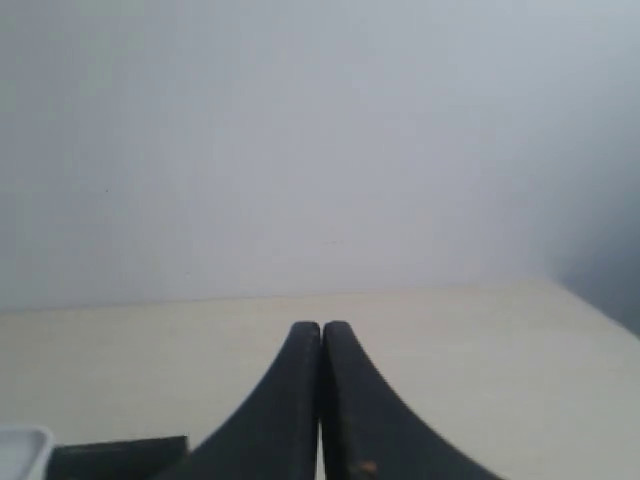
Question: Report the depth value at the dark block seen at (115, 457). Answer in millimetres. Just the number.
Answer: 347

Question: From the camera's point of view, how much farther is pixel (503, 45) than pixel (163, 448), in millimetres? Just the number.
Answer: 282

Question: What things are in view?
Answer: A pale tabletop against a plain grey wall, a dark rectangular block, part of a white rounded-edged object, and the dark gripper fingers.

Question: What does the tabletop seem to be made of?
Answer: Possibly light wood or laminate.

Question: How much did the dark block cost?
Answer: Can't tell from the photo.

